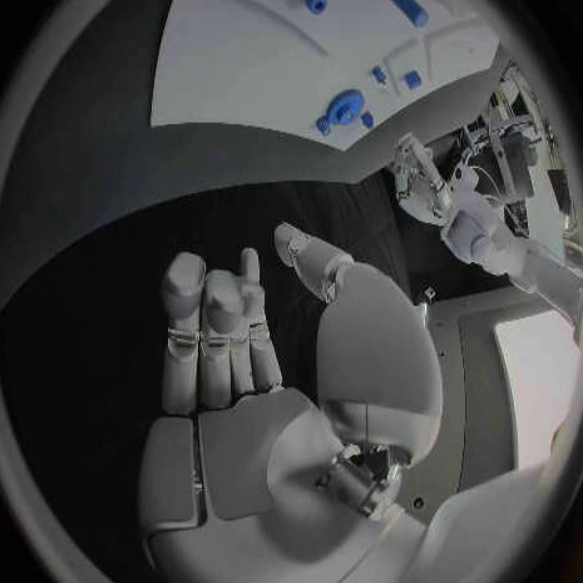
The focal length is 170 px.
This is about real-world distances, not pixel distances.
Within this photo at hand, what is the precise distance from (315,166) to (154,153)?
372mm

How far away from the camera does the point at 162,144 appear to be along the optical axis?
123mm

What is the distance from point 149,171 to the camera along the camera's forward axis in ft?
0.459

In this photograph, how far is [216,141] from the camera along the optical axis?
0.170 metres

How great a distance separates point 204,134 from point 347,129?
10.48 inches

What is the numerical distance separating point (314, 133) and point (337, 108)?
6.8 cm

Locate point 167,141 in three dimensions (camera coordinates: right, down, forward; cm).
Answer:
(-13.2, -13.1, 12.3)

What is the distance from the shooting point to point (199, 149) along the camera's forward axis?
0.167 m

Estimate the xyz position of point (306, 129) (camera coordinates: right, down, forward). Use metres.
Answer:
(0.027, -0.211, 0.228)

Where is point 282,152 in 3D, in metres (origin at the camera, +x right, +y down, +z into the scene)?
(-0.014, -0.205, 0.271)

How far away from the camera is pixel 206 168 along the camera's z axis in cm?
20.7

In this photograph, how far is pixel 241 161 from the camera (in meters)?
0.238

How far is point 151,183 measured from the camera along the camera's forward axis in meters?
0.158

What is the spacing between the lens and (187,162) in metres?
0.172

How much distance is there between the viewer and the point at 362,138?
0.327 meters
